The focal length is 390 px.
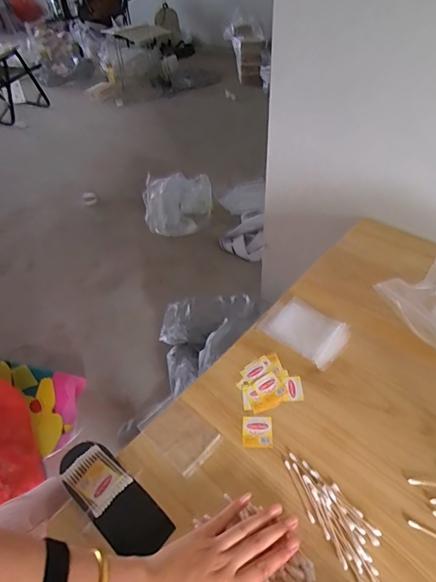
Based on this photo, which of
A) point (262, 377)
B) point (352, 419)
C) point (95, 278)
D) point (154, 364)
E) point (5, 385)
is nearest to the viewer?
point (352, 419)

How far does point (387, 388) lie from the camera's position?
56.0 centimetres

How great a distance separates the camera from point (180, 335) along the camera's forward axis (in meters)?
1.181

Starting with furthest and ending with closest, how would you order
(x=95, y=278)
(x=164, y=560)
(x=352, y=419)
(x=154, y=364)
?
(x=95, y=278), (x=154, y=364), (x=352, y=419), (x=164, y=560)

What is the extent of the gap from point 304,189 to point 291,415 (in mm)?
591

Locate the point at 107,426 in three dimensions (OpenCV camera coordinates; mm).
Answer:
(-335, 411, 1206)

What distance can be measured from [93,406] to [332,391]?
859 millimetres

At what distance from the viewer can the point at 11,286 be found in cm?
157.9

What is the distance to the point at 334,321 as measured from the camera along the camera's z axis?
24.67 inches

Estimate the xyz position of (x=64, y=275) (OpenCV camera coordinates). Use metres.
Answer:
(-0.590, -0.058, 1.521)

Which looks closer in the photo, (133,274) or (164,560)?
(164,560)

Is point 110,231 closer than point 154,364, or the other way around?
point 154,364

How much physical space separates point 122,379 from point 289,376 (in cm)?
76.6

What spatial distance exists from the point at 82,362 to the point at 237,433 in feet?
2.768

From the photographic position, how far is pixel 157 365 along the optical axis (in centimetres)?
124.5

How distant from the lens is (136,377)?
123.2 cm

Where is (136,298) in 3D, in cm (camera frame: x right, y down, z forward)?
(-30.9, 2.9, 149.8)

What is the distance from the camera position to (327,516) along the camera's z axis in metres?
0.448

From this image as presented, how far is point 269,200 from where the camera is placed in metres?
1.050

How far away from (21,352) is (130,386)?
16.23 inches

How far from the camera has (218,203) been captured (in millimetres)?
1784

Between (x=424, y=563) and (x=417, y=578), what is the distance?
0.018 meters

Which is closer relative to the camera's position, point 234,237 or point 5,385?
point 5,385
